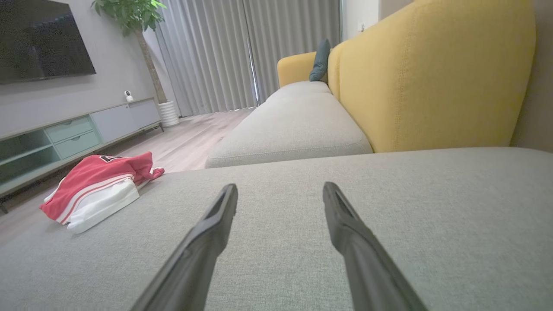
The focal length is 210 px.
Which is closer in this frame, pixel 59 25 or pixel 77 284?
pixel 77 284

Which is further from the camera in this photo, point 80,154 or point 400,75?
point 80,154

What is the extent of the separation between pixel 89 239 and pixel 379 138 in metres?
0.703

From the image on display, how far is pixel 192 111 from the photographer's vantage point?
405.7 centimetres

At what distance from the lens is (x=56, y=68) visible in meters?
1.983

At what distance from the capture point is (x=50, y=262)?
0.294 metres

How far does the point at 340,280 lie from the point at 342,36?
3.621 meters

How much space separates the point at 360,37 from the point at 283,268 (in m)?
1.017

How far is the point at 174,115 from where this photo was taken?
3.385 meters

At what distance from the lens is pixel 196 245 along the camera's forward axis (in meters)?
0.073

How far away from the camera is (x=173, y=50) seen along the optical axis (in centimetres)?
362.2

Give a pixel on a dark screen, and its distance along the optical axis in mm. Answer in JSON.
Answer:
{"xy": [42, 40], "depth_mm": 1867}

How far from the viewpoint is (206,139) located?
7.647ft

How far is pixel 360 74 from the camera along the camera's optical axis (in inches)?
31.87

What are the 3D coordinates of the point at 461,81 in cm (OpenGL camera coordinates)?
(41.3, 20.5, -46.0)

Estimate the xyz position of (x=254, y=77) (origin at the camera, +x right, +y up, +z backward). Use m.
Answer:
(-0.387, 1.652, -3.659)

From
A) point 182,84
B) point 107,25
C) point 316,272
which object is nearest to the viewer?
point 316,272

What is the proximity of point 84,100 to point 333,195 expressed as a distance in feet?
10.576
